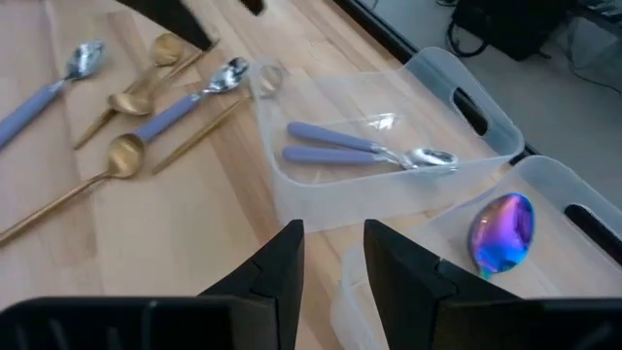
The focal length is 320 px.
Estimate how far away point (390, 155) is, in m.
0.310
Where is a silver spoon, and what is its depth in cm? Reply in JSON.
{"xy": [85, 62], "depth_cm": 32.8}
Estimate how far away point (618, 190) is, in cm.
147.1
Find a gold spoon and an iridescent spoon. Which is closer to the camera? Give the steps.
Gold spoon: pixel (126, 149), depth ≈ 26.5 cm
Iridescent spoon: pixel (501, 227), depth ≈ 23.6 cm
Comparison: 23.6 < 26.5
Closer: iridescent spoon
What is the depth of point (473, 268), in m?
0.256
